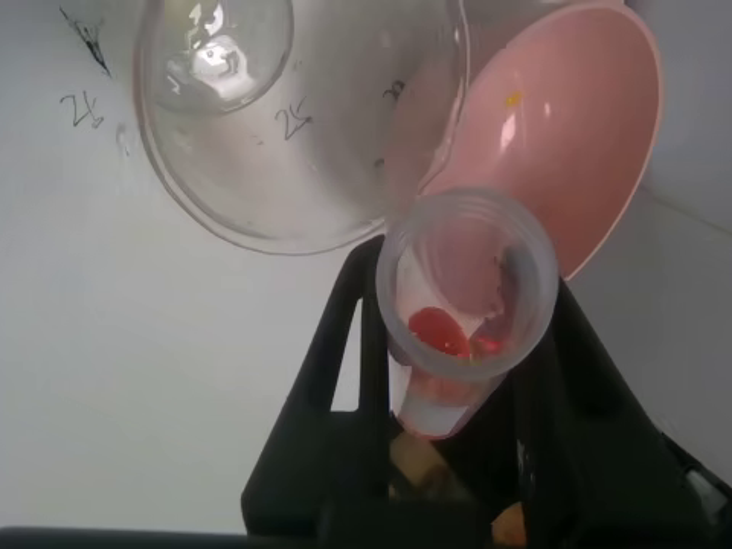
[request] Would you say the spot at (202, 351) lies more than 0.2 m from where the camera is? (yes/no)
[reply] yes
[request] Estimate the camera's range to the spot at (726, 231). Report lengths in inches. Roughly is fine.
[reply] around 14 in
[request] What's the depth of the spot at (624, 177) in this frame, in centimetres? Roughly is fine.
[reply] around 26 cm
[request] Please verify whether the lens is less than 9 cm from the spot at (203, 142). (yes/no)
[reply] no
